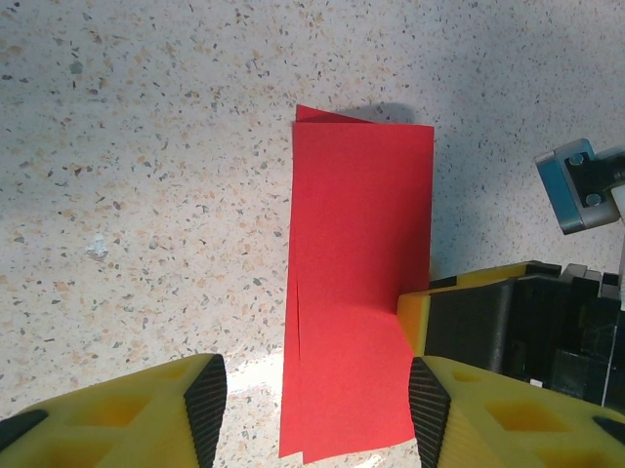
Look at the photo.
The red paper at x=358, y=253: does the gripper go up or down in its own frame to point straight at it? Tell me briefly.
The gripper should go down.

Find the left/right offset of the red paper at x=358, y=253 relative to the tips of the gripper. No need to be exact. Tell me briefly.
23 millimeters to the right, roughly.

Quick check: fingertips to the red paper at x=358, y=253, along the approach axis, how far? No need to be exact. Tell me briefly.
123 millimeters or so.

